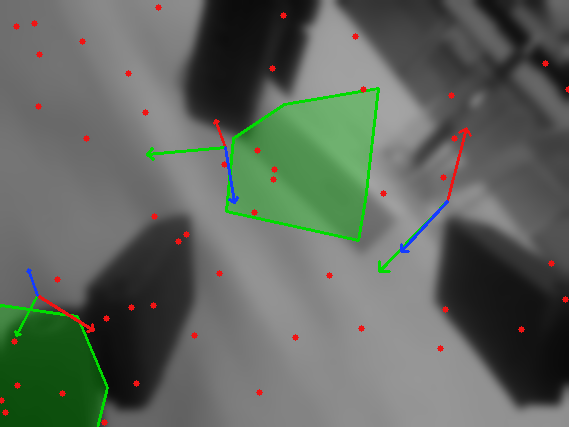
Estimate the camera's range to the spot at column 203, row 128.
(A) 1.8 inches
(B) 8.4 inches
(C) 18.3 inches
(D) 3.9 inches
(B)
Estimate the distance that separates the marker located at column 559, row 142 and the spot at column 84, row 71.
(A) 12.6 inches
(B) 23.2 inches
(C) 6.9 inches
(A)
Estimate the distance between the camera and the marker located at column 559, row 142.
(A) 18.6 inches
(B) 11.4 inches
(B)
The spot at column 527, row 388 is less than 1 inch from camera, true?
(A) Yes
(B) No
(B)
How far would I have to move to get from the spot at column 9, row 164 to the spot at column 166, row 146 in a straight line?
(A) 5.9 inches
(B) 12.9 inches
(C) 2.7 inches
(C)
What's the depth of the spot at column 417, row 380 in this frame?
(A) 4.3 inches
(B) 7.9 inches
(B)
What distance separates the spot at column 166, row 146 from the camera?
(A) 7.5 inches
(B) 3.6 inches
(A)
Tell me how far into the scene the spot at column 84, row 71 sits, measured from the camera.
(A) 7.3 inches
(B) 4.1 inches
(A)
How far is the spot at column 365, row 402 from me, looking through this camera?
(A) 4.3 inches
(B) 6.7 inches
(B)
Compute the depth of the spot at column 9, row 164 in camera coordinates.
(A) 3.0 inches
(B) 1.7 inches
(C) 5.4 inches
(C)
